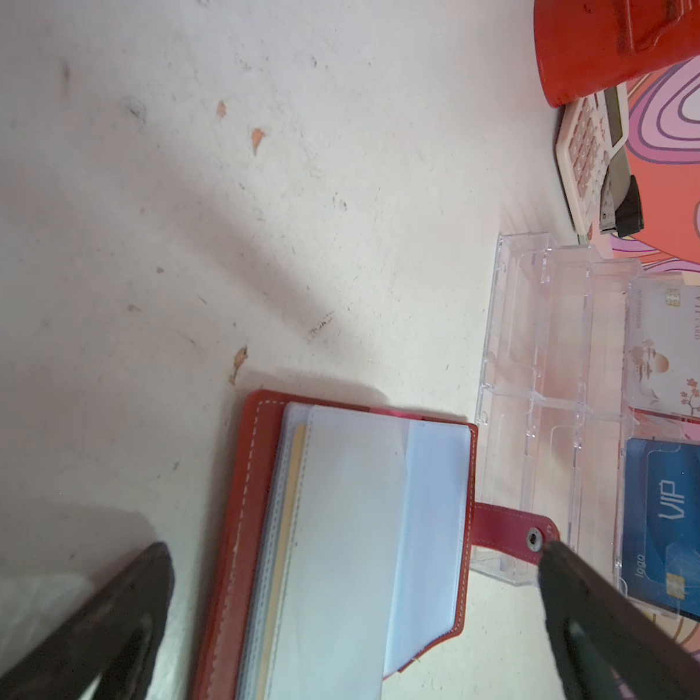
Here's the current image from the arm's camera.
> Give the lateral move that would center the gripper on the white card located at (x=671, y=352). Roughly is fine.
9 inches to the right
> What distance lies between the blue card located at (x=681, y=527) and the tips of the gripper? Roughly is fine.
10 inches
